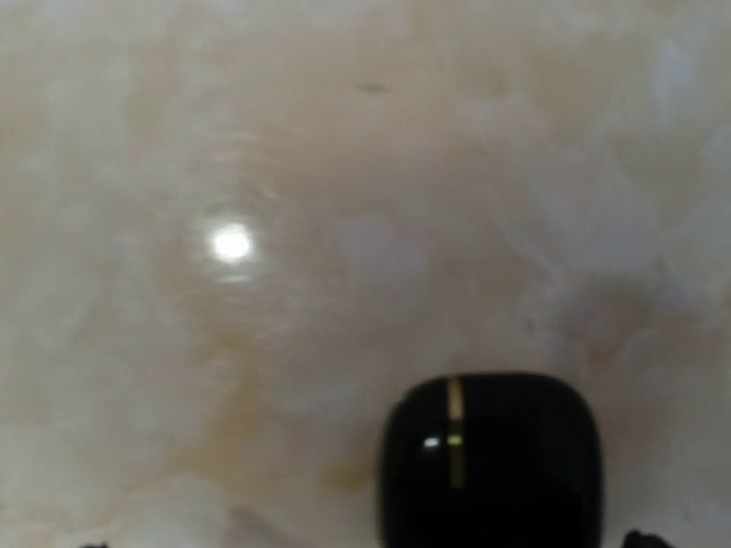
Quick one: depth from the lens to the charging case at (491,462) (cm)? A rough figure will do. Around 10 cm.
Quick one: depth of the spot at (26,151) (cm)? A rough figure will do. Around 14 cm.
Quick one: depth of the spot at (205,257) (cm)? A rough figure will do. Around 13 cm.
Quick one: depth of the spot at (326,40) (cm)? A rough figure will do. Around 13 cm.
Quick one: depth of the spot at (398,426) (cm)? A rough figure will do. Around 11 cm.
